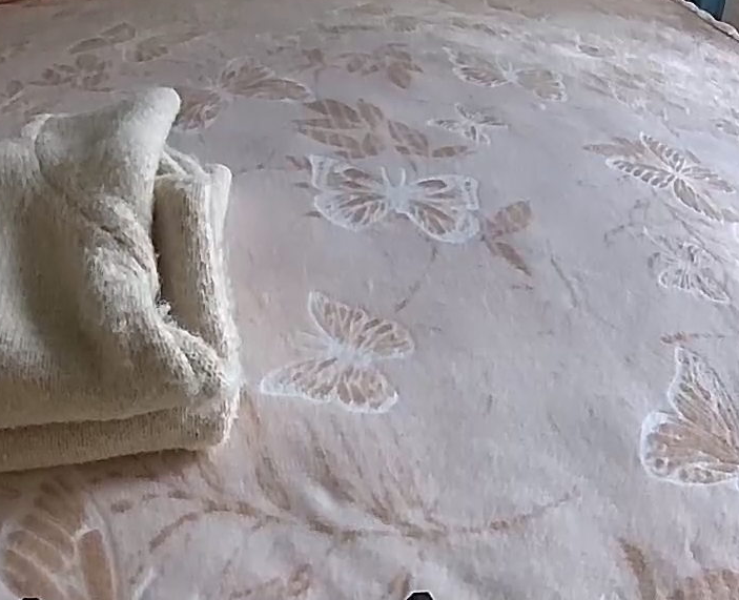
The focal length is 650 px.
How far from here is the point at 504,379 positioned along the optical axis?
11.70 inches

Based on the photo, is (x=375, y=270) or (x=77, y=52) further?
(x=77, y=52)

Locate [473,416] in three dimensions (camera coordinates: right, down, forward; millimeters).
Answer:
(46, 49, 278)

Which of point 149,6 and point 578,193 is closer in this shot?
point 578,193

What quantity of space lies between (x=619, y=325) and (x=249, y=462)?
0.218 meters

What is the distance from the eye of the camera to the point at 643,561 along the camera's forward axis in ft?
0.771

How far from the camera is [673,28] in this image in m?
1.016

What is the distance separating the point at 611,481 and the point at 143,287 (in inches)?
8.10

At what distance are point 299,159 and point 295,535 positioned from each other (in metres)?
0.280

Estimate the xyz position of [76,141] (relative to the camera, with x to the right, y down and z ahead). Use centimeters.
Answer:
(-13.7, -8.4, 29.1)

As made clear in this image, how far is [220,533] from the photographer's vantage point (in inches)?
8.57

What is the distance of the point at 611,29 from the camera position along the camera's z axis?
898mm

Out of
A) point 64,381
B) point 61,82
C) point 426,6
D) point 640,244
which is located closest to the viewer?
point 64,381

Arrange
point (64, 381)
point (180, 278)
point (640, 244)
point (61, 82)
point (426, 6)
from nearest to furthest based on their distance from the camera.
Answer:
point (64, 381) → point (180, 278) → point (640, 244) → point (61, 82) → point (426, 6)

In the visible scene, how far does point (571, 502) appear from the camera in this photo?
251 millimetres

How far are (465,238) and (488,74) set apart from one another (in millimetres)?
310

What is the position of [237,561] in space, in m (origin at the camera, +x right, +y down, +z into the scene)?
(-0.045, 0.091, 0.210)

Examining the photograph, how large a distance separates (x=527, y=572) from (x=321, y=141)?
329 mm

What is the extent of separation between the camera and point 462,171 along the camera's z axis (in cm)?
44.7

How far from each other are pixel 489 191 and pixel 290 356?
209mm

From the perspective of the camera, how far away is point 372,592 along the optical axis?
21.0 centimetres

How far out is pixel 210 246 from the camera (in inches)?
9.91

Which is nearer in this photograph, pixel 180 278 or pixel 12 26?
pixel 180 278
